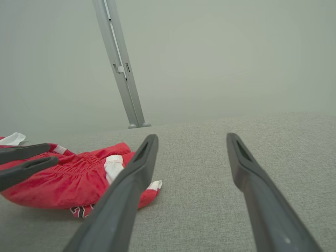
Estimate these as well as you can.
**What is the Euclidean distance between the shorts at pixel (67, 174) and pixel (242, 81)? I need it in inches. No need to be exact.**
26

**How far is pixel (326, 166) from me, looking through this camera? I need it in inches. No need to be exact.**
9

**how much deeper in the frame is pixel (270, 137) than pixel (103, 210)
I need it in inches. No need to be exact.**
11

**Estimate, in the real 3D scene, the distance from pixel (25, 102) to pixel (278, 51). I need it in inches. No need to be exact.**
43

**Work out how far the shorts at pixel (67, 174) is from the camera's viewpoint. I need it in inches. No need to be exact.**
10

